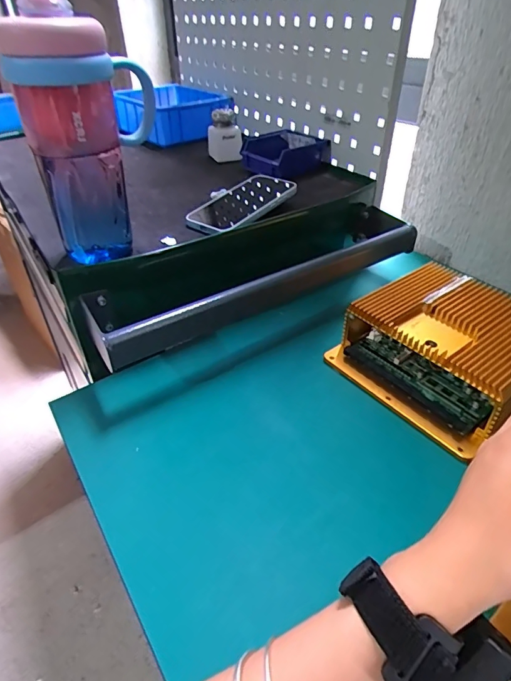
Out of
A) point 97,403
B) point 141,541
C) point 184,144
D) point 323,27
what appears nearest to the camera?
point 141,541

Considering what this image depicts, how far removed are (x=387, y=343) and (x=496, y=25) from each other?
399 millimetres

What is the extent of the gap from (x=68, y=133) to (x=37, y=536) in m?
1.08

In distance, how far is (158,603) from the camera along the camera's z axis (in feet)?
1.14

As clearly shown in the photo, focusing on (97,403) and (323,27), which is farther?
(323,27)

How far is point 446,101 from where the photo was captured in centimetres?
56.6

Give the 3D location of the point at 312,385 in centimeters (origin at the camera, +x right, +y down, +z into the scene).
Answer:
(6.3, 4.9, 47.1)

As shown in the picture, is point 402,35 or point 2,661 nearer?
point 402,35

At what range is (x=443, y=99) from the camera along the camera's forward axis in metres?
0.57

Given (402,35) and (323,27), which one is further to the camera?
(323,27)

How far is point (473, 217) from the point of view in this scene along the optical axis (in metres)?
0.61

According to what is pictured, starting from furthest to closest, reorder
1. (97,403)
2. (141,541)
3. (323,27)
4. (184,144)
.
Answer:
1. (184,144)
2. (323,27)
3. (97,403)
4. (141,541)

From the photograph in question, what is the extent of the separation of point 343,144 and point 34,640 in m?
1.15

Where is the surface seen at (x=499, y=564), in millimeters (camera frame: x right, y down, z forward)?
(113, 104, 200)

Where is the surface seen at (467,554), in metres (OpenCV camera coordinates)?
(0.103, 0.103, 0.210)

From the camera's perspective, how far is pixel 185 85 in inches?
35.17

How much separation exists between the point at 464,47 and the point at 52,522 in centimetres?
131.1

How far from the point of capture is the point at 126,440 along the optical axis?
0.42 m

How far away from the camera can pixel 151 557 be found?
36.4 centimetres

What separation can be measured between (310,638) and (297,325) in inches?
14.95

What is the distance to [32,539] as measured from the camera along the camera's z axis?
1.09 metres

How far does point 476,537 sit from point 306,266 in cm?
35.1

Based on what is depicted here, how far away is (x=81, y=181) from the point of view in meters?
0.37
